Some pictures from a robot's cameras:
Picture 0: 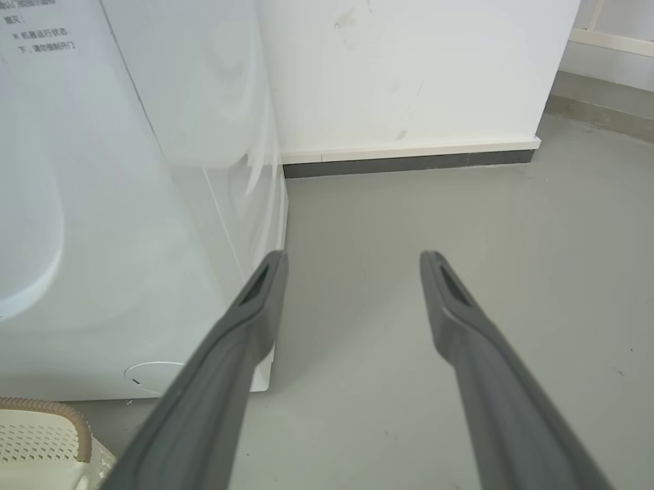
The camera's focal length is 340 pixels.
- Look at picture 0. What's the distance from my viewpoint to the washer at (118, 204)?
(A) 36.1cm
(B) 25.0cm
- B
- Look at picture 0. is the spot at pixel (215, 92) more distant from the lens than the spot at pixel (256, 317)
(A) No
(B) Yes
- B
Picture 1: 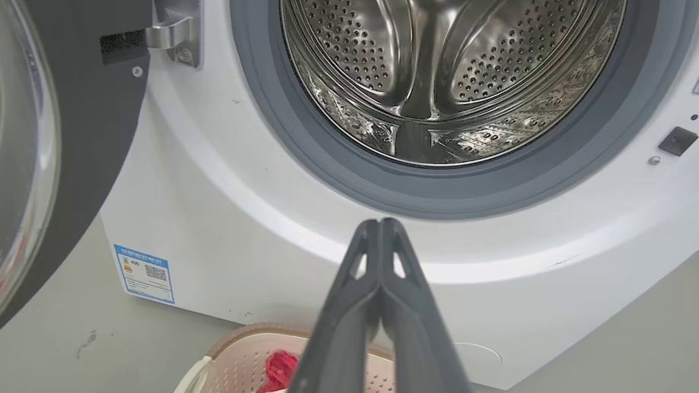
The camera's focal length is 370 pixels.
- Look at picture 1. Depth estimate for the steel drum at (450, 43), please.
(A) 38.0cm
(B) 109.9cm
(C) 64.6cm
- C
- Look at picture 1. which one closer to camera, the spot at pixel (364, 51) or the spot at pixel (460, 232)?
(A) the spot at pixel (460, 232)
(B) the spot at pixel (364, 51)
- A
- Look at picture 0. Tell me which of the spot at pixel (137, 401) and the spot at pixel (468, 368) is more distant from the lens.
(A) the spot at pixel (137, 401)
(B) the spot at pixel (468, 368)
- A
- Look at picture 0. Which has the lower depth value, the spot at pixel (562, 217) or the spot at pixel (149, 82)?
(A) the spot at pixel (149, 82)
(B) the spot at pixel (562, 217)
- A
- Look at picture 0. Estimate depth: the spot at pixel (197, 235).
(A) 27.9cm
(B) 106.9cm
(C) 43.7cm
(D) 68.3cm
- A
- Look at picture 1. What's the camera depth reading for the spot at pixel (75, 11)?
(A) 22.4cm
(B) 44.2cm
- A
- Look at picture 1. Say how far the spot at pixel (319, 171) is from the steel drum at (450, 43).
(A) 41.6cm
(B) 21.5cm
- A
